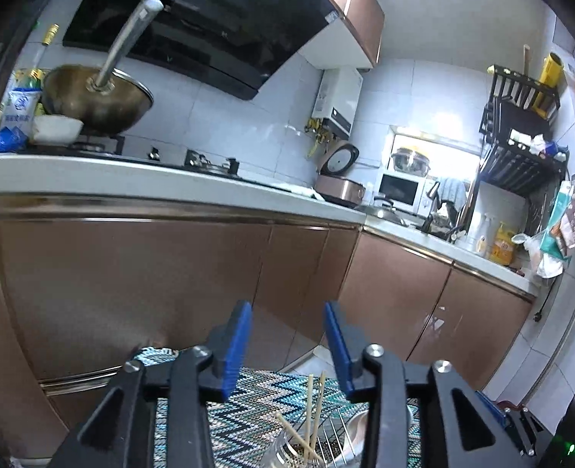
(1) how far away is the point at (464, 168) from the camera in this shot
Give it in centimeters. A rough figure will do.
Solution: 121 centimeters
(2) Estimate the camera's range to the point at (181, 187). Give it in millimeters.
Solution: 342 millimeters
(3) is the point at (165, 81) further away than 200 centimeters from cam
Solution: no
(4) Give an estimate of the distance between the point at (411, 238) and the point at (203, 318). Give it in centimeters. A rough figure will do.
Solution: 84 centimeters
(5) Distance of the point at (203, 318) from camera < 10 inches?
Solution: no
